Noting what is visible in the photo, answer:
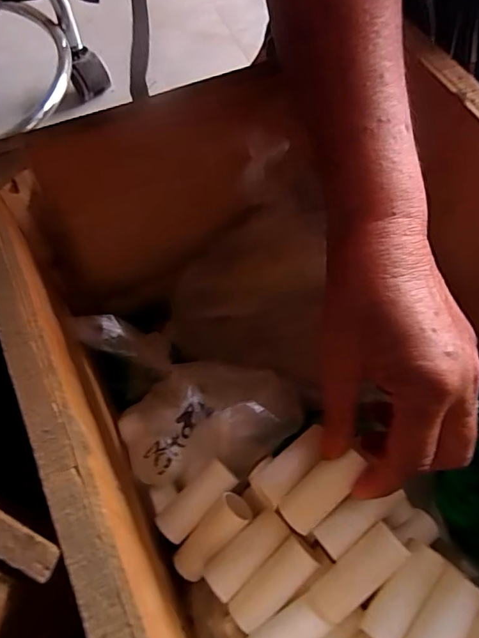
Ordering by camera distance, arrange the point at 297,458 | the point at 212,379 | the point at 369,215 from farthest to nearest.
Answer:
the point at 212,379
the point at 297,458
the point at 369,215

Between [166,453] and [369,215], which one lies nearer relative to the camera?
[369,215]

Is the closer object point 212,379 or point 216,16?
point 212,379

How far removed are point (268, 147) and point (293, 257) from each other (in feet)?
0.304

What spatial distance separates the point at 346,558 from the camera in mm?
264

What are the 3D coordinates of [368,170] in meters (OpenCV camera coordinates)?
(0.061, -0.071, 0.226)

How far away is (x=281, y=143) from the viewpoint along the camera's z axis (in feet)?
1.003

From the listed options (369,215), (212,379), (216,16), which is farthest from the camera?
(216,16)

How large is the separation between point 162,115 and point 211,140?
0.036m

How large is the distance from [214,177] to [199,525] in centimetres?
23.9

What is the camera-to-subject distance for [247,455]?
0.307 m

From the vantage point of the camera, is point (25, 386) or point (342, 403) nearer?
point (25, 386)

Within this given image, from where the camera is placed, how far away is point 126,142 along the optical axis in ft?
1.087

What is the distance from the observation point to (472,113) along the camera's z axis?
0.954 ft

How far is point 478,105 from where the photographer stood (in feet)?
0.949

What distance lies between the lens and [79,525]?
177mm

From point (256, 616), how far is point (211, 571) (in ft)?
0.117

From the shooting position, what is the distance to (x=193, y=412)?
301mm

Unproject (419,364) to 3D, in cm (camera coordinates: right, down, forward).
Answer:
(7.8, 2.0, 20.5)

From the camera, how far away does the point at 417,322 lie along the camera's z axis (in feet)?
0.694

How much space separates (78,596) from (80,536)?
2.0 centimetres

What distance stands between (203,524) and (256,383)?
0.096m

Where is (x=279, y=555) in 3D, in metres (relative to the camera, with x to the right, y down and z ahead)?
(0.023, 0.139, 0.270)
